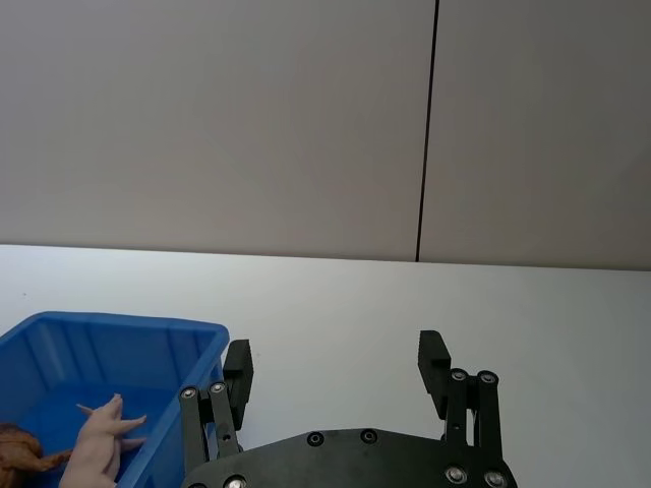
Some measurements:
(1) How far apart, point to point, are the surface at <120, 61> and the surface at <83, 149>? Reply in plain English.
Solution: The distance is about 14.3 cm.
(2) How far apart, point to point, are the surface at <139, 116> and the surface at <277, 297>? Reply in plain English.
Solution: The distance is about 31.3 cm.
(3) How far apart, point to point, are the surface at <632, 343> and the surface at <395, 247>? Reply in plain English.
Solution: The distance is about 28.8 cm.
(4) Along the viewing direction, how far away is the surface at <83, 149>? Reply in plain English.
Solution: I'd say 57.4 cm.
